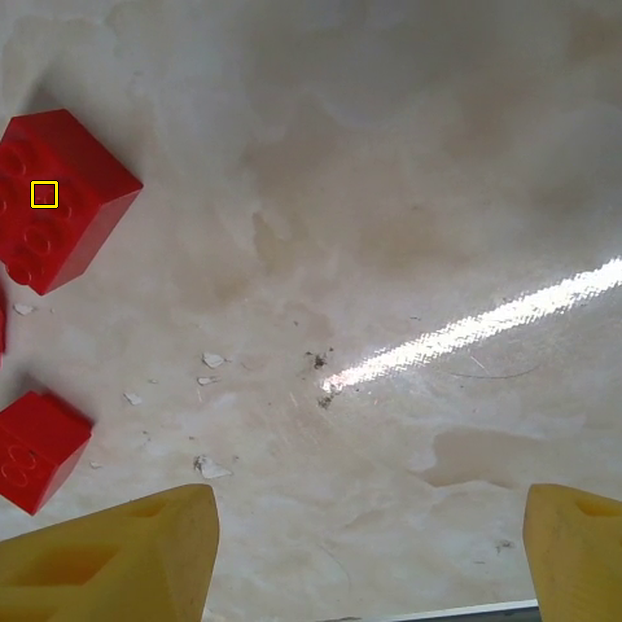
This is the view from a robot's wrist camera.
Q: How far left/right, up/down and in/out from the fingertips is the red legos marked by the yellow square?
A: Along the gripper's own axes, the red legos marked by the yellow square is offset from the fingertips by 9.2 cm to the left, 4.1 cm up and 7.5 cm forward.
